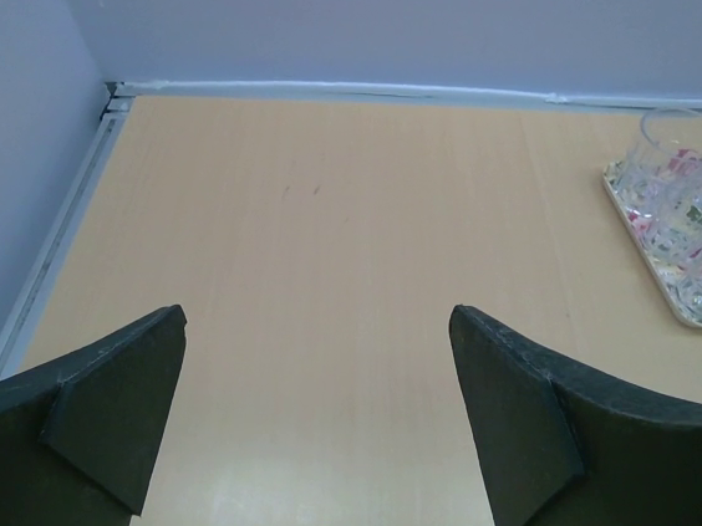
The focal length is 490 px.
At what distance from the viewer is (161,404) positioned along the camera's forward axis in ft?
0.421

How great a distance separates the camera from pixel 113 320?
45.0 centimetres

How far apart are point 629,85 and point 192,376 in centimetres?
65.2

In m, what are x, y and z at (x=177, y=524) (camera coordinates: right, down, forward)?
(-0.130, 0.196, 0.358)

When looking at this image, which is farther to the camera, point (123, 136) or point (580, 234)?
point (123, 136)

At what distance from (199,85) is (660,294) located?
23.86 inches

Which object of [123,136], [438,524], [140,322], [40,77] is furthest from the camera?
[123,136]

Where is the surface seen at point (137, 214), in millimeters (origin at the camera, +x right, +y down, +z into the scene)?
(-232, -53, 521)

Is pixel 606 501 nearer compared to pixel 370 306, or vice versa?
pixel 606 501

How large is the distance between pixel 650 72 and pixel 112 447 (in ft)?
2.452

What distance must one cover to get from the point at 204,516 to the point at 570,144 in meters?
0.563

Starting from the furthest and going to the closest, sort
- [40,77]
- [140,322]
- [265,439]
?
1. [40,77]
2. [265,439]
3. [140,322]

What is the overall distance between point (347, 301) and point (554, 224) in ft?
0.804

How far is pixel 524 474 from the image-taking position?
96 mm

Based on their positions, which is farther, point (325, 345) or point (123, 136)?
point (123, 136)

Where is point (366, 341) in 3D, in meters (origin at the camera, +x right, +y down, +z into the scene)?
(0.014, 0.072, 0.447)

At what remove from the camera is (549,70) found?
2.088 feet

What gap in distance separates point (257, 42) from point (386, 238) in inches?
12.40

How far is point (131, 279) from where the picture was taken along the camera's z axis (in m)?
0.476

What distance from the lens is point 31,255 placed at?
505mm

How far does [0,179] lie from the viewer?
1.552ft

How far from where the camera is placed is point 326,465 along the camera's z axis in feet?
1.264

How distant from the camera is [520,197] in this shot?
1.809 ft
